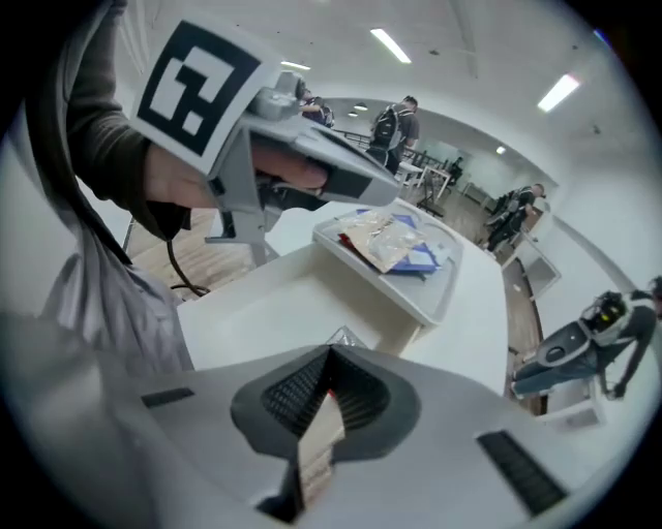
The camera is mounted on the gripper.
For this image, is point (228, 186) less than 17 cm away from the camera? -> Yes.
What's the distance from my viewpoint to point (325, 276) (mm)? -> 247 mm.
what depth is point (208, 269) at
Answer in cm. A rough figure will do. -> 112 cm.
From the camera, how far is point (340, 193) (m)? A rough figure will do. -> 0.11 m.
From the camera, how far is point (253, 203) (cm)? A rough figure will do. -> 9 cm.
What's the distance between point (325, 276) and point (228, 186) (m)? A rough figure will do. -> 0.19 m.
